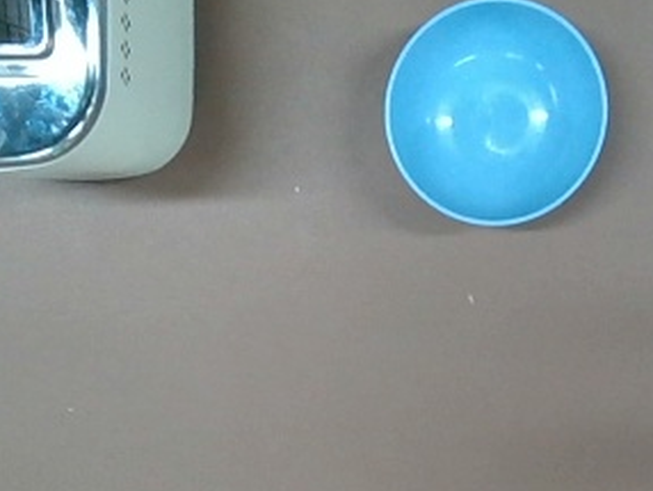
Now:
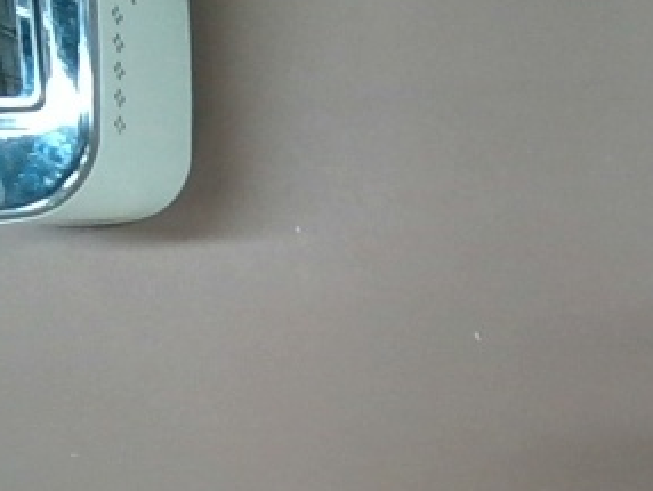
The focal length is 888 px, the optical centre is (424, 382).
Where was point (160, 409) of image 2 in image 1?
[157, 365]
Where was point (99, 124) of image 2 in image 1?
[106, 74]
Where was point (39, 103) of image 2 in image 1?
[47, 52]
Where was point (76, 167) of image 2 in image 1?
[82, 117]
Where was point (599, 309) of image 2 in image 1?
[591, 275]
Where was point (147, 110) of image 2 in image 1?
[151, 64]
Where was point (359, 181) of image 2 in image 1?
[358, 143]
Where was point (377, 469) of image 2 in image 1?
[370, 428]
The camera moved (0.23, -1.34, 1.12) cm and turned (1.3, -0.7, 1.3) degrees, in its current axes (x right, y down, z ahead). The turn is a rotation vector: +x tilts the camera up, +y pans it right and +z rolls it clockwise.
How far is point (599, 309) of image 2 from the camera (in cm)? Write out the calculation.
In image 1: (591, 275)
Lens distortion: small
Corrected for the turn = (591, 275) rotated by (-1.3, 0.7, -1.3) degrees = (600, 291)
Parallax in y = 291 - 309 = -18 px
Pixels from centre = 291 - 382 = -91 px
Depth = (focal length * move down - pixels from centre * move ahead) / parallax = (888 * (-1.34) - (-91) * 1.12) / (-18) = (-1189.92 - (-101.92)) / (-18) = -1088 / (-18) = 60.4 cm
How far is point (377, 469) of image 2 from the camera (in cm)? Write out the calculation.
In image 1: (370, 428)
Lens distortion: small
Corrected for the turn = (370, 428) rotated by (-1.3, 0.7, -1.3) degrees = (382, 449)
Parallax in y = 449 - 469 = -20 px
Pixels from centre = 449 - 382 = 67 px
Depth = (focal length * move down - pixels from centre * move ahead) / parallax = (888 * (-1.34) - 67 * 1.12) / (-20) = (-1189.92 - 75.04) / (-20) = -1264.96 / (-20) = 63.2 cm
